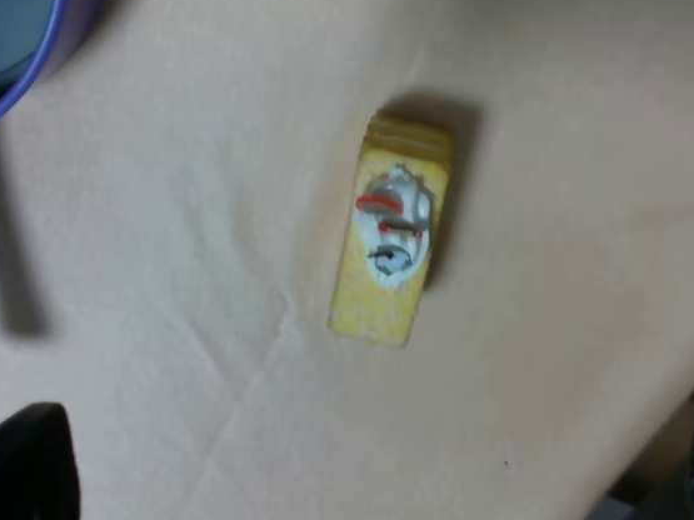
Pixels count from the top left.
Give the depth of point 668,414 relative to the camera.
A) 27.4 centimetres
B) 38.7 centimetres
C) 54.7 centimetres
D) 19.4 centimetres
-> A
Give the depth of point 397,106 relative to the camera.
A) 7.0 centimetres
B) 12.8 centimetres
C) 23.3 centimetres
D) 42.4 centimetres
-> C
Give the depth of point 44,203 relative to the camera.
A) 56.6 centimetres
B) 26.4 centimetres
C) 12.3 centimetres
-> B
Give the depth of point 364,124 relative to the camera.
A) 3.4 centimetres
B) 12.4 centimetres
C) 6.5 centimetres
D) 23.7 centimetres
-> D
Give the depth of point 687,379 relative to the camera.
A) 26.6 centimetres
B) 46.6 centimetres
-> A
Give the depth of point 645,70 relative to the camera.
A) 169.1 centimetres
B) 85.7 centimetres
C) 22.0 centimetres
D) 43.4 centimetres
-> C
